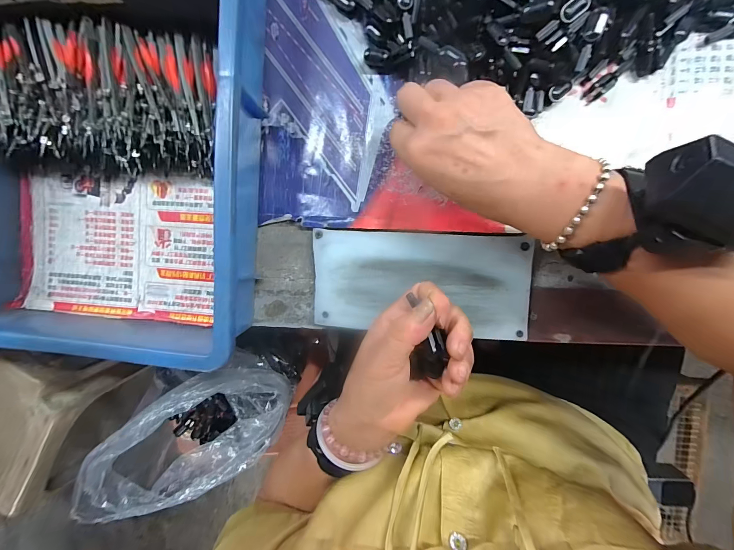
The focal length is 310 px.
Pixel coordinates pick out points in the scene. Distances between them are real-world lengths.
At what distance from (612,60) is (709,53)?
3.06 inches

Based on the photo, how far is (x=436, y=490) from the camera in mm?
250

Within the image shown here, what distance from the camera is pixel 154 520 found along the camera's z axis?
1200 millimetres

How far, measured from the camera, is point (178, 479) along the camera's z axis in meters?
0.387

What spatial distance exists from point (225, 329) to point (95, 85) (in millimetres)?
228

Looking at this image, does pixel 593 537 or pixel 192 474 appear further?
pixel 192 474

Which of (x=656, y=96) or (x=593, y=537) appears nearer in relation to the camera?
(x=593, y=537)

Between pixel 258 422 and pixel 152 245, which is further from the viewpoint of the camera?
pixel 258 422

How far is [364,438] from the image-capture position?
24.7 centimetres

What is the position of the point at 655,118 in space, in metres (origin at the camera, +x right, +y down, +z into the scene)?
(0.249, -0.135, 0.271)

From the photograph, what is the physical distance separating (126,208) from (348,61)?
269 millimetres

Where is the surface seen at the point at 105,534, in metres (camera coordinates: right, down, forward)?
(-0.952, 0.948, 1.147)

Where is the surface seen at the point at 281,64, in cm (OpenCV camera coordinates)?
(-8.3, -20.2, 30.2)

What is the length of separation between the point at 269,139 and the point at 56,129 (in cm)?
17.8

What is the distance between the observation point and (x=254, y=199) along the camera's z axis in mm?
299

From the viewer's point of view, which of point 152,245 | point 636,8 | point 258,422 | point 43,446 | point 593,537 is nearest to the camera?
point 593,537

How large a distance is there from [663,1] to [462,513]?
424 mm

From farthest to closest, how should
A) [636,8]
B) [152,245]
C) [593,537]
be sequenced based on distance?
[152,245], [636,8], [593,537]

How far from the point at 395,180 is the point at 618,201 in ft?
0.562

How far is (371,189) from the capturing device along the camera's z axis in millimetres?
299

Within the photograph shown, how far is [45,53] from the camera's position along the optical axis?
0.262m

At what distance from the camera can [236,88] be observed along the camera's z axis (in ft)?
0.763

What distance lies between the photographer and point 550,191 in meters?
0.188
